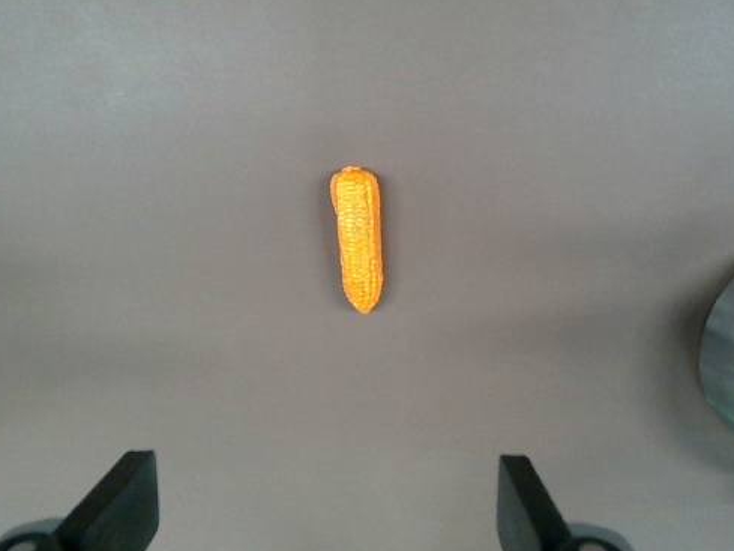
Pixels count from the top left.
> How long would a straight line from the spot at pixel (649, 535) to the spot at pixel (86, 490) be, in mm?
611 millimeters.
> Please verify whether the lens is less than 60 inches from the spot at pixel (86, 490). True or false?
True.
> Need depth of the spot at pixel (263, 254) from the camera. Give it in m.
0.56 meters.
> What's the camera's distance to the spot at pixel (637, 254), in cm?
55 centimeters.
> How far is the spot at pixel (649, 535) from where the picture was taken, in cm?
63 centimeters.
